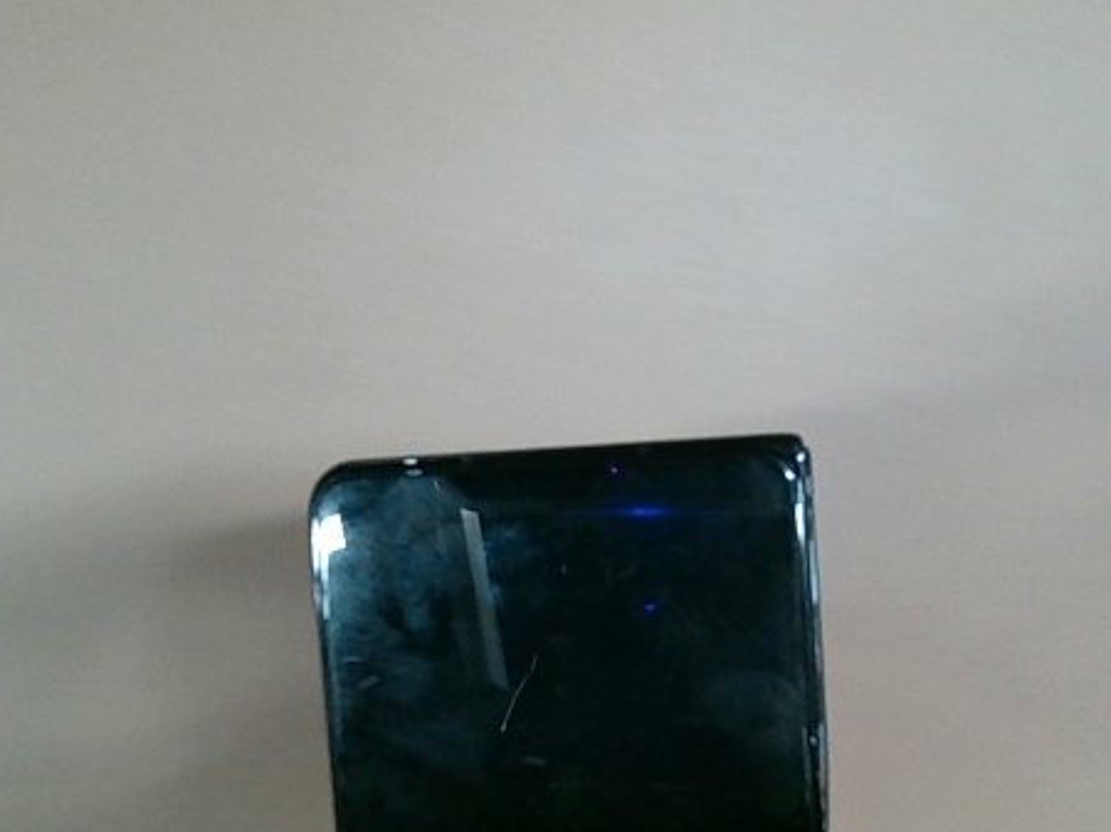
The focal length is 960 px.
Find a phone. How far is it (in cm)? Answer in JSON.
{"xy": [571, 635], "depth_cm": 13.6}
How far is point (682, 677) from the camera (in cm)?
13.6
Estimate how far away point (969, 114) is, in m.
0.253
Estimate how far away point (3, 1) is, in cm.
20.7
